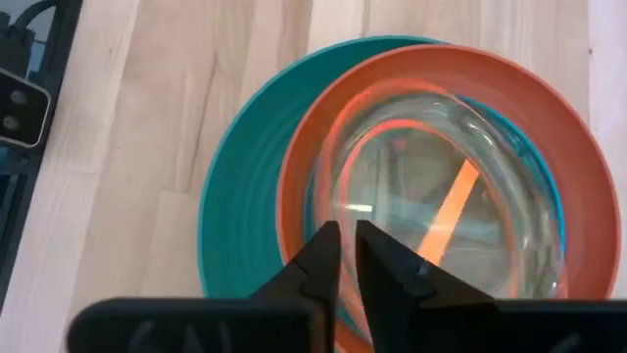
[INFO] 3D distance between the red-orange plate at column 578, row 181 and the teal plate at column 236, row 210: 0.208 meters
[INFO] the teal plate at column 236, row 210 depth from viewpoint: 0.204 meters
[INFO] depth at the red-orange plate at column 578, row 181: 0.191 meters
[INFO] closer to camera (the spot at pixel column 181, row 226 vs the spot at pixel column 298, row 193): The spot at pixel column 298, row 193
